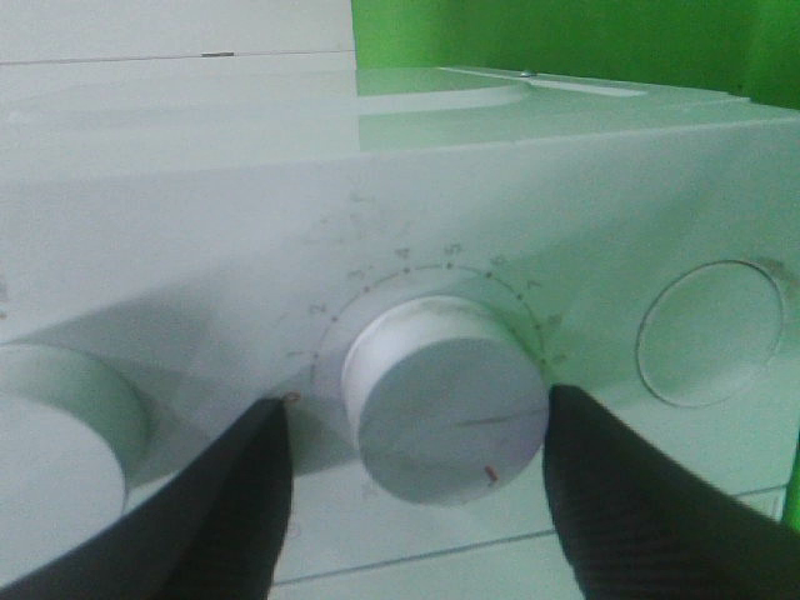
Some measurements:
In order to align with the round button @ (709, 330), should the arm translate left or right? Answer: right
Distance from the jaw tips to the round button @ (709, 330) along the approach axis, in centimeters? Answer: approx. 1.6 centimeters
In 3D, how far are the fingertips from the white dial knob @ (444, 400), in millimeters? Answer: approx. 16 millimeters
